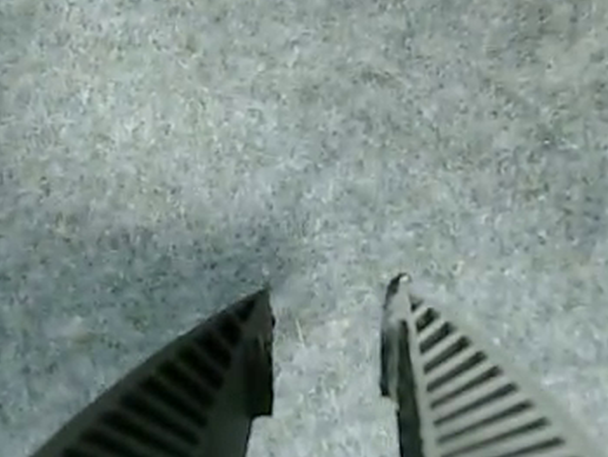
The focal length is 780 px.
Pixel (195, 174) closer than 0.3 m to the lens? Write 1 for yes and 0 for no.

1

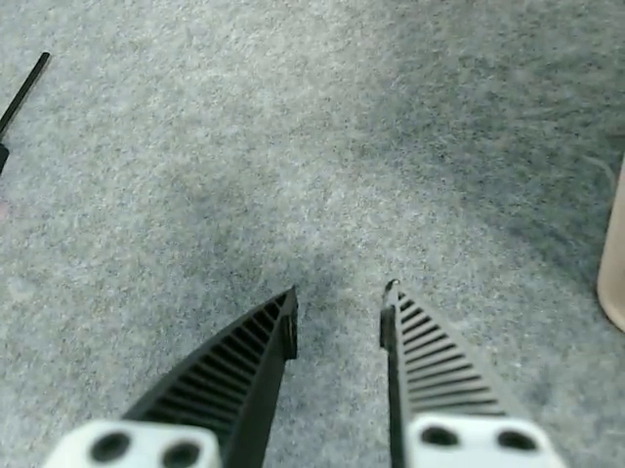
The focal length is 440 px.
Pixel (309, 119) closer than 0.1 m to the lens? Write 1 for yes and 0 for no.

0

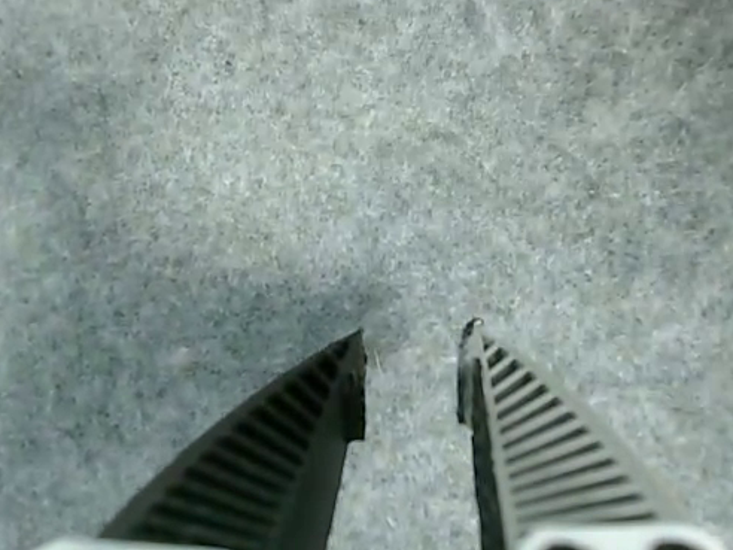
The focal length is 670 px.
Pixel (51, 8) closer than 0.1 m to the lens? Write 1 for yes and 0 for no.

0

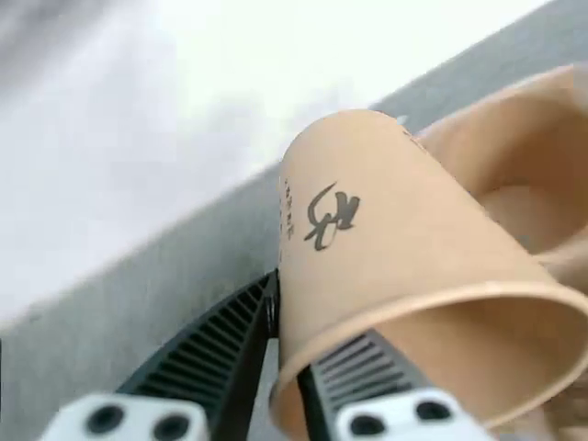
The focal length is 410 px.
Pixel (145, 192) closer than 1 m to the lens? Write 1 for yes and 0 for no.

1

